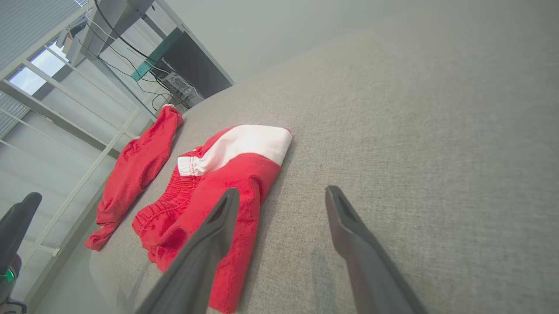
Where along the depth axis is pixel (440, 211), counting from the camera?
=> about 11.7 cm
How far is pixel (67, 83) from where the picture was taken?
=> about 144.2 cm
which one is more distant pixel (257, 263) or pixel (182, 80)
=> pixel (182, 80)
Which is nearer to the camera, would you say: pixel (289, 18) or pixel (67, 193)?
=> pixel (289, 18)
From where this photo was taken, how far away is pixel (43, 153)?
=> about 135.0 cm
